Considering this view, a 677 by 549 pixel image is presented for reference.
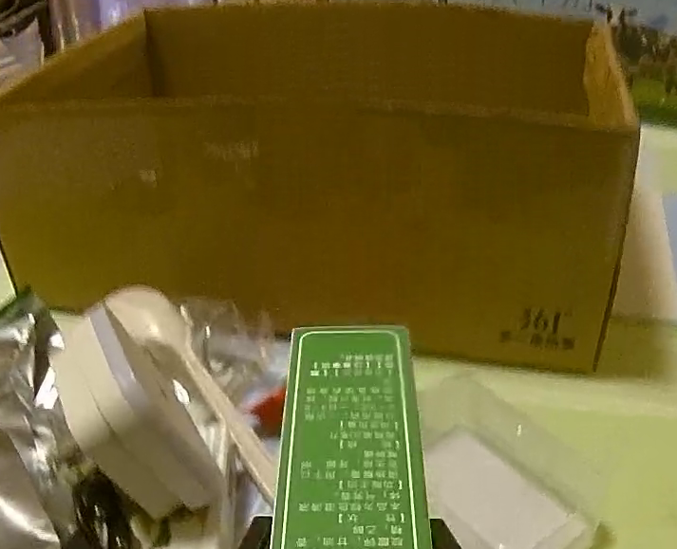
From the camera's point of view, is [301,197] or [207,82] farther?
[207,82]

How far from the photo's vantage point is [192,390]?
1.010 feet

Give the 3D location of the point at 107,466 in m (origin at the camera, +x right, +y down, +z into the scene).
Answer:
(-0.073, 0.059, 0.209)

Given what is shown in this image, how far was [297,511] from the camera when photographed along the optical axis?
0.117 metres

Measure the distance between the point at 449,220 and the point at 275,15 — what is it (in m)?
0.259

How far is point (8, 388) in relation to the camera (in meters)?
0.291

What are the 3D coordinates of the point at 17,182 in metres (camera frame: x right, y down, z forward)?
(-0.172, -0.053, 0.354)

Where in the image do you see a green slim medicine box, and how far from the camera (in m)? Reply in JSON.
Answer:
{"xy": [350, 516], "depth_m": 0.116}

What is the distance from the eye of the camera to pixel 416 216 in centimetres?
31.0

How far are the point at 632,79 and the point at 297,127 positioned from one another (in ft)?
1.413

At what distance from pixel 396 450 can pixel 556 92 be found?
1.296ft

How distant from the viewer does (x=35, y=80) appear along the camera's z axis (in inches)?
15.53

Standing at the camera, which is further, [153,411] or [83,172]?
[83,172]

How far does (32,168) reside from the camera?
34.6cm

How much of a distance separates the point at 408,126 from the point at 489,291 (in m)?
0.087

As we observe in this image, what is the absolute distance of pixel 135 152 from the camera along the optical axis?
32.6 centimetres

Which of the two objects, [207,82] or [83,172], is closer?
[83,172]

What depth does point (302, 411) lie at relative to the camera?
140 millimetres
